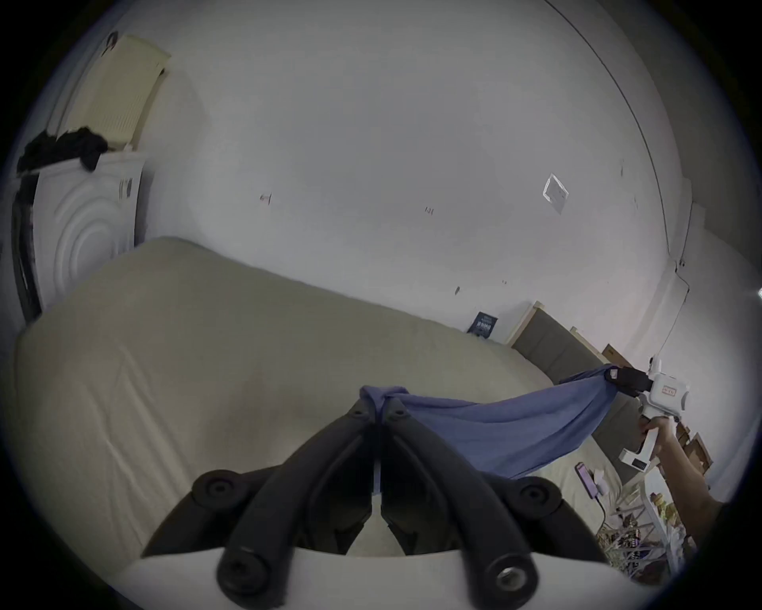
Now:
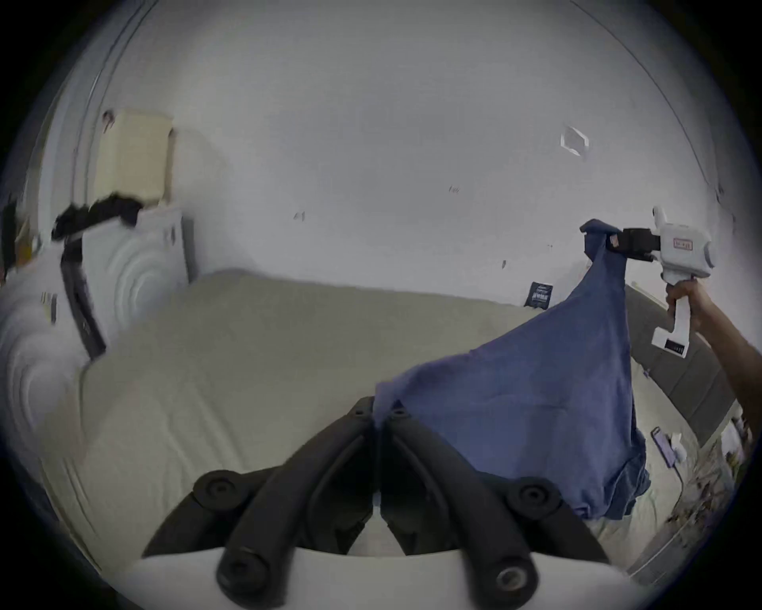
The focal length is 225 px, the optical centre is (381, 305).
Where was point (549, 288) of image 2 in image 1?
[493, 320]
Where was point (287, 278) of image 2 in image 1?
[238, 261]
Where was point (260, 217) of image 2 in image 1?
[224, 189]
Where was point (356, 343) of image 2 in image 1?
[307, 354]
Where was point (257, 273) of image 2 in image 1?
[207, 249]
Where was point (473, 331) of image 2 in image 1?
[421, 354]
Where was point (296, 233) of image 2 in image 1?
[257, 215]
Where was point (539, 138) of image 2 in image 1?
[524, 182]
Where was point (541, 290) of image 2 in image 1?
[486, 320]
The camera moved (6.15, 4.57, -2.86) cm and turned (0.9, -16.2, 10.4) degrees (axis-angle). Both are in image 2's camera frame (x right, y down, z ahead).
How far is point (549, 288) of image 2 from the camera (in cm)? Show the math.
Same point in image 1: (493, 320)
Lens distortion: too large to triangulate
Estimated depth ≈ 105.2 cm
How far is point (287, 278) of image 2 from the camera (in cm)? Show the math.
Same point in image 1: (238, 261)
Lens distortion: too large to triangulate
Estimated depth ≈ 100.3 cm
